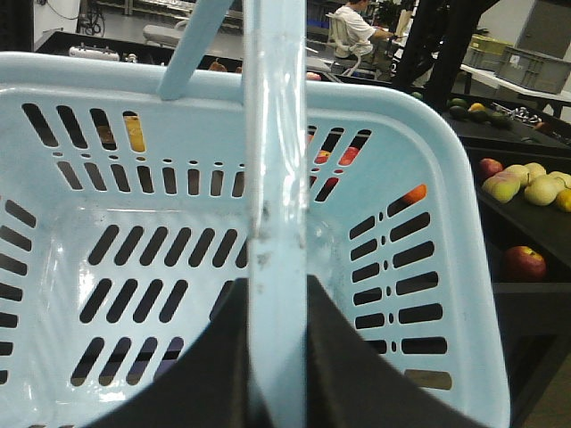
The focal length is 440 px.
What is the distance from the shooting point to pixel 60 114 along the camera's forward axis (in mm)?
242

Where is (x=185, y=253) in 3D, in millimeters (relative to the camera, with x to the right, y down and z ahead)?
(-69, 43, 332)

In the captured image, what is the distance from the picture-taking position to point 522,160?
1557 mm

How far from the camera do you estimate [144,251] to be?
0.328 m

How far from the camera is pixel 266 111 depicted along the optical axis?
0.303ft

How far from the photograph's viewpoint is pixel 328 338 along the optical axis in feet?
0.274

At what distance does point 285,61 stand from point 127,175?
0.231 metres

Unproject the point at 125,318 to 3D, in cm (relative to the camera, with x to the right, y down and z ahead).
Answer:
(-10.5, 8.6, 30.9)

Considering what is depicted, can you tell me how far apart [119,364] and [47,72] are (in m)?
0.194

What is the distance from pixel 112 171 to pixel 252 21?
22.7 cm

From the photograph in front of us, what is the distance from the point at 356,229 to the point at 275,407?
10.13 inches

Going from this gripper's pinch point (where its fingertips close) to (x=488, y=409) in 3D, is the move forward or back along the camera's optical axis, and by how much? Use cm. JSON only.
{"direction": "forward", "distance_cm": 7.7}

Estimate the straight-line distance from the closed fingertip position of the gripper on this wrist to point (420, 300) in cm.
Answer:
15.2

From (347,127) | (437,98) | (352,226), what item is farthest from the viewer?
(437,98)

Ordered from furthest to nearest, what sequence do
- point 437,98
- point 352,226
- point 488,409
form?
point 437,98 > point 352,226 > point 488,409

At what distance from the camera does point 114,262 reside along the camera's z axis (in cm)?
32.2

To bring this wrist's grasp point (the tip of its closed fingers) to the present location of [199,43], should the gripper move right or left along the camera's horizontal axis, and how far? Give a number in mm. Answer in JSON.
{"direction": "left", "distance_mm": 31}

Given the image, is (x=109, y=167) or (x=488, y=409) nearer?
(x=488, y=409)

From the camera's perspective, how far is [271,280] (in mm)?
87

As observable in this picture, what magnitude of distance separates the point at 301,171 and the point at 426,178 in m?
0.175

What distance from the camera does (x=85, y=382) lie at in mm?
291

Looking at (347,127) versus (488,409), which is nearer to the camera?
(488,409)

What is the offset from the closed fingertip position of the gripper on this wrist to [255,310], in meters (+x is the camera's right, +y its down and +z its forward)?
(-0.004, -0.008, -0.035)

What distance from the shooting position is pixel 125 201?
329 millimetres

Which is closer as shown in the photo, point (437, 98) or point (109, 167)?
point (109, 167)

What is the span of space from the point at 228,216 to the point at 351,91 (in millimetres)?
156

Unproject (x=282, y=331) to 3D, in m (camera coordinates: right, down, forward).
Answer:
(0.001, 0.026, 0.085)
